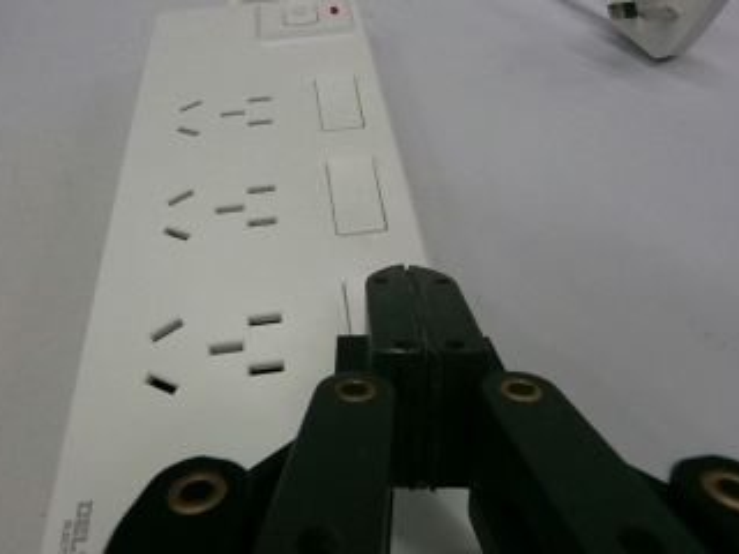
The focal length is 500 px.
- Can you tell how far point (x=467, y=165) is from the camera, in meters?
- 0.185 m.
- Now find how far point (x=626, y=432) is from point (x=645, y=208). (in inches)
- 3.2 in.
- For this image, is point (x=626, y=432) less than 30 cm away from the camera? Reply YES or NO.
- YES.
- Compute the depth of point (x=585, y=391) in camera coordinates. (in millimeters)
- 132 mm.
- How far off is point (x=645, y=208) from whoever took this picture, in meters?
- 0.171 m.
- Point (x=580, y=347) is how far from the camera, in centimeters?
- 14.0 cm.
